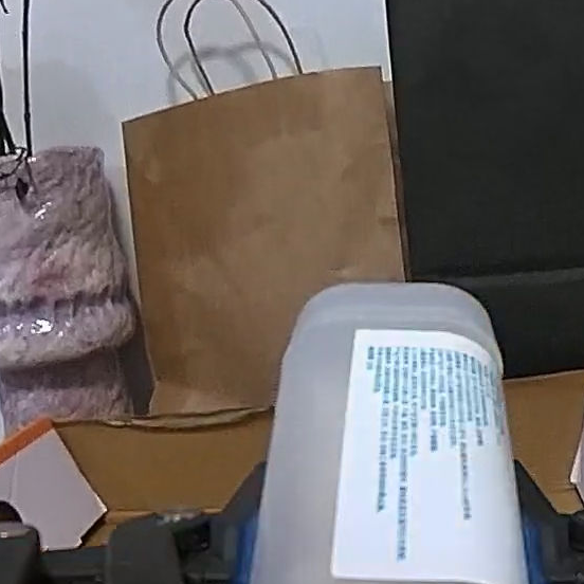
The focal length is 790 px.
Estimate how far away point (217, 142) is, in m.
0.533
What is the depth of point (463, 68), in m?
0.447
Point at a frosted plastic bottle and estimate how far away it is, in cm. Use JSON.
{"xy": [389, 573], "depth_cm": 8.7}
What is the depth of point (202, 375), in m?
0.550
